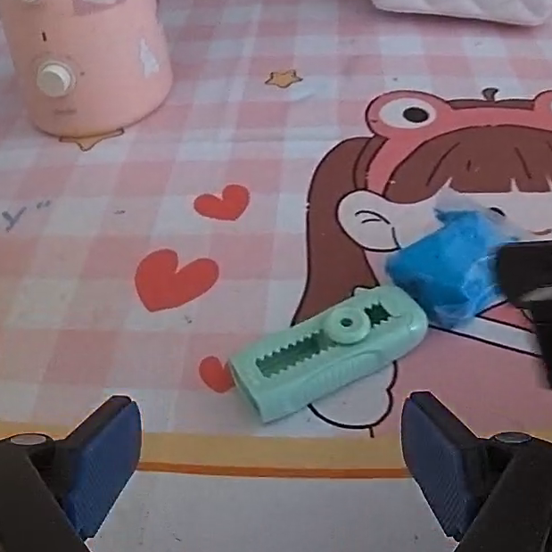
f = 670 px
[request] Counting sideways only, which of the blue wrapped packet at (440, 276) or the mint-green crocodile-shaped clip at (327, 352) sits farther from the left side of the frame?
[reply] the blue wrapped packet
[request] Turn the picture upside down. Is the blue wrapped packet at (440, 276) now to the right or left of the mint-green crocodile-shaped clip at (327, 352)?
[reply] left
